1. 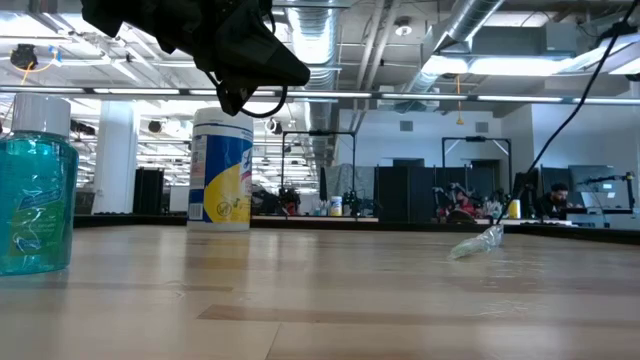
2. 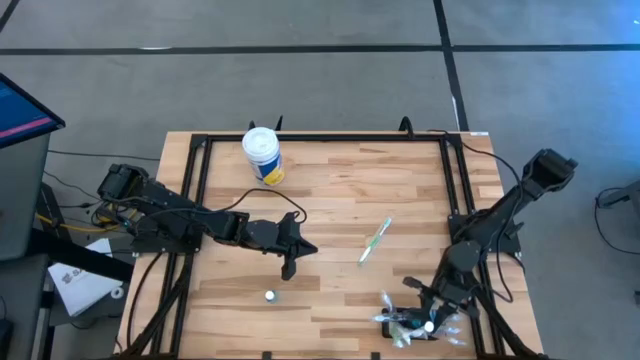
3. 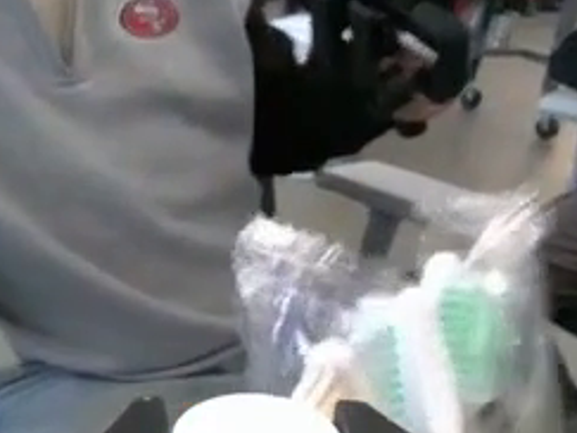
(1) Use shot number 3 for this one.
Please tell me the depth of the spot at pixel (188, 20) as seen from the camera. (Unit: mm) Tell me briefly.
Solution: About 697 mm from the camera.
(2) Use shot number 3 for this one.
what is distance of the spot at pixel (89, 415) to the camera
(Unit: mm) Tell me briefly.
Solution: Somewhere near 674 mm.
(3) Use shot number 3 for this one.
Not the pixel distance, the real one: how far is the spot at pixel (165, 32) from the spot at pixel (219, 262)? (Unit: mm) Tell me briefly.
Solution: Somewhere around 215 mm.
